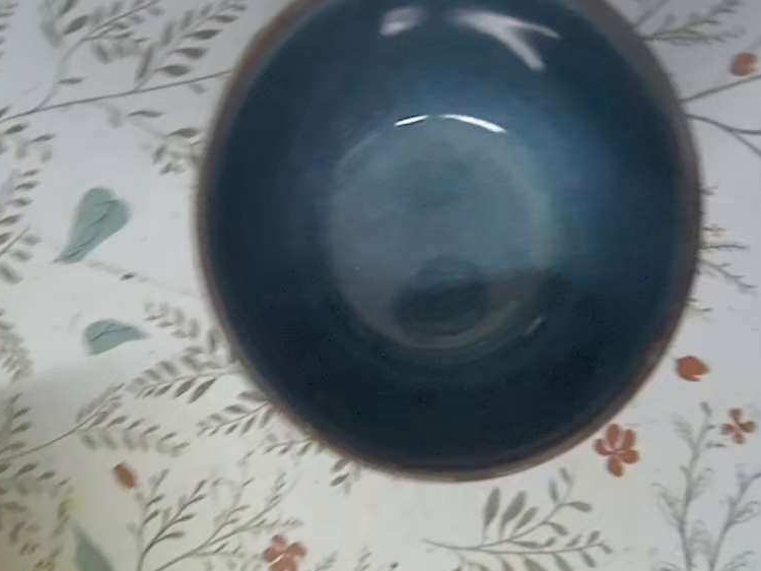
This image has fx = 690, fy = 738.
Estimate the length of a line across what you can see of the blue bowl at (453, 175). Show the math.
True span ≈ 14.6 cm
Edge pixels: (201, 186), (697, 238)
Apparent span = √((697 − 201)² + (238 − 186)²) = 499 px
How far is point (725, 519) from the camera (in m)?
0.25
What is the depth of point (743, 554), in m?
0.25
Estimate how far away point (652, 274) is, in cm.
20.7
